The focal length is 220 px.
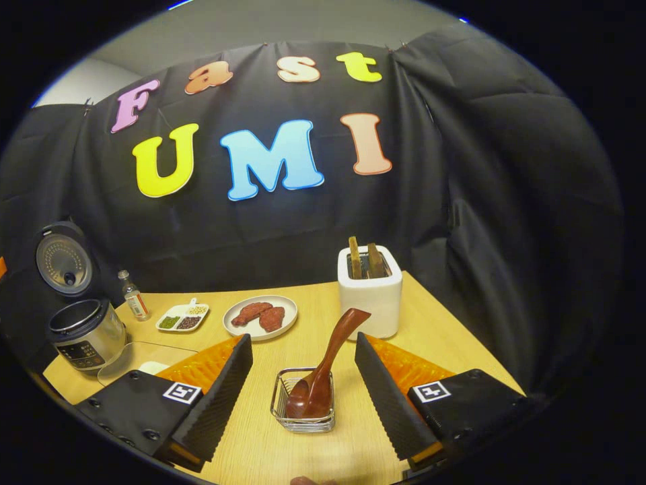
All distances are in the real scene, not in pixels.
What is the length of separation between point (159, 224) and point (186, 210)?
0.138 m

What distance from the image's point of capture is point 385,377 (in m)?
0.082

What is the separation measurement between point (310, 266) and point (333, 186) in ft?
1.160

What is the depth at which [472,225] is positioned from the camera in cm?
73.3

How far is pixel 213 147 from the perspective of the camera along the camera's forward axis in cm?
64.8

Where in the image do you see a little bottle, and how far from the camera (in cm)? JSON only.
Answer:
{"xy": [132, 296], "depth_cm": 45.7}

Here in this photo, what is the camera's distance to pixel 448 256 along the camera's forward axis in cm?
84.9

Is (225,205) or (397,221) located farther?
(397,221)

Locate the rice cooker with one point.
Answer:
(85, 333)

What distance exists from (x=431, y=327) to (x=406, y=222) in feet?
1.755

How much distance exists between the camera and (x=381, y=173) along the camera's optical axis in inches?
31.27

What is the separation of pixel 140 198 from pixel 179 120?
39.3 cm

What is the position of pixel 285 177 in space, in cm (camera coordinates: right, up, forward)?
(-13.0, 26.4, 72.8)

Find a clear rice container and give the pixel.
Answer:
[137, 357]

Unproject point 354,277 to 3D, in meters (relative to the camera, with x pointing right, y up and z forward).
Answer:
(0.064, -0.078, 0.414)

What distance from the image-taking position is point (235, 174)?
689 millimetres

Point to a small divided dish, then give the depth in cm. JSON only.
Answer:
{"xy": [182, 316], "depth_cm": 52.0}

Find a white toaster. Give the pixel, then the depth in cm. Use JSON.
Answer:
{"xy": [369, 291], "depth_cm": 38.1}

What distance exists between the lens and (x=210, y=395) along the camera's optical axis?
58 mm

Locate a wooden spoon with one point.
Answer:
[326, 368]

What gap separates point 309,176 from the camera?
0.743 m

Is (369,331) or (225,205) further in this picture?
(225,205)
